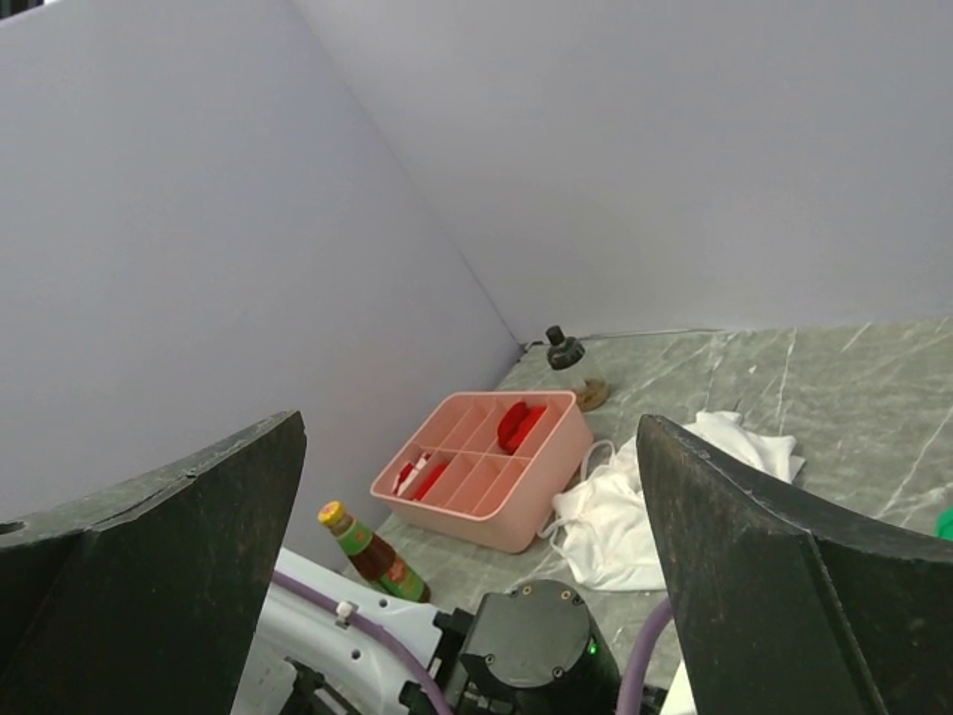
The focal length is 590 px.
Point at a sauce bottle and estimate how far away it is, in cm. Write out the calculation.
Pixel: (375, 559)
Edges: (358, 571), (386, 543)
Span in the image = √((386 − 358)² + (571 − 543)²) = 40 px
Physical span ≈ 4.8 cm
Depth = focal length × physical span ÷ span in the image = 590 × 4.8 ÷ 40 = 70.8 cm
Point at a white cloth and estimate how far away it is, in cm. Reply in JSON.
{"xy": [606, 547], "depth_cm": 66.9}
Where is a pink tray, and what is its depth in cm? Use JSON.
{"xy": [492, 499], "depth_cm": 79.0}
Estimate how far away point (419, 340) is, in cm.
111.4
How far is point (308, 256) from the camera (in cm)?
97.7
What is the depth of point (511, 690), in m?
0.269
